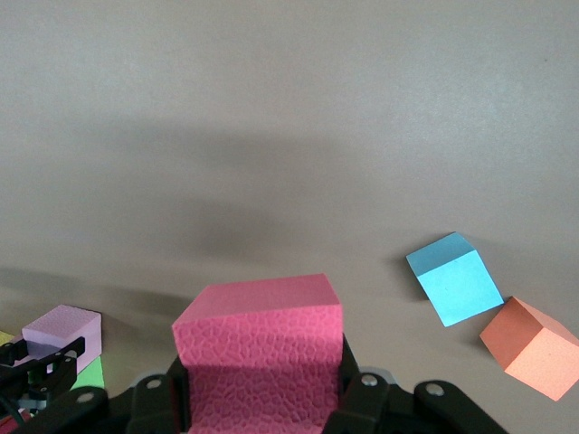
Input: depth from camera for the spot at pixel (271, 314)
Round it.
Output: ~5 in
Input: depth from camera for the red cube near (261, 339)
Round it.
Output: ~5 in
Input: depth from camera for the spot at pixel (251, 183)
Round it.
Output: ~15 in
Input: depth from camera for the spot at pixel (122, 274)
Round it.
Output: ~17 in
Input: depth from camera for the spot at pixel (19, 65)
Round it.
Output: ~15 in
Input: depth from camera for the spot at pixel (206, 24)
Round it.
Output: ~14 in
